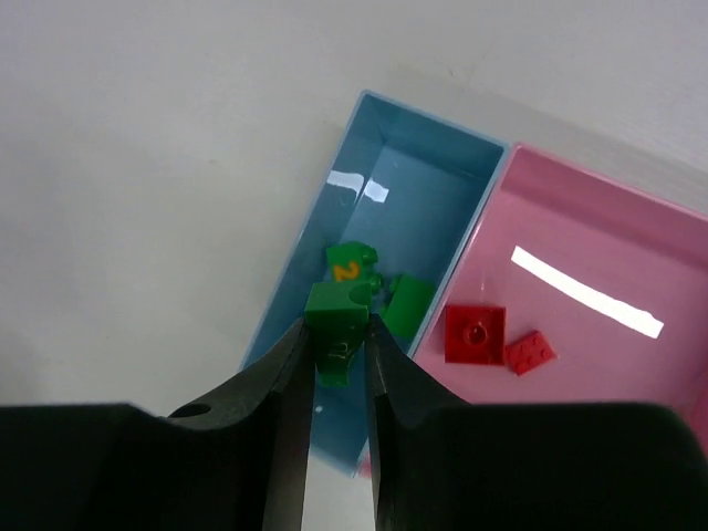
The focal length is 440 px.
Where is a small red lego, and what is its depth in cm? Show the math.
Location: (472, 326)
Endpoints: (445, 334), (503, 335)
Size in the image = sqrt((503 - 445)**2 + (335 - 334)**2) = 58 px
Physical size ~ 3.1 cm
Depth = focal length * physical size / size in the image = 440 * 3.1 / 58 = 23.5 cm
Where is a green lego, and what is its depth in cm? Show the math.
Location: (350, 260)
Endpoints: (332, 273), (372, 265)
Size in the image = sqrt((372 - 332)**2 + (273 - 265)**2) = 41 px
Physical size ~ 2.3 cm
Depth = focal length * physical size / size in the image = 440 * 2.3 / 41 = 24.7 cm
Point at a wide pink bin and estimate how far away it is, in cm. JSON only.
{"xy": [595, 264], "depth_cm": 24.6}
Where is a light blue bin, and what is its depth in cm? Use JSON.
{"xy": [409, 181], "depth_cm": 26.8}
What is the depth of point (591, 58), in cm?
25.1
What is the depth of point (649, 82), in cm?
24.4
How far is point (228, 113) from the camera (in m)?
0.297
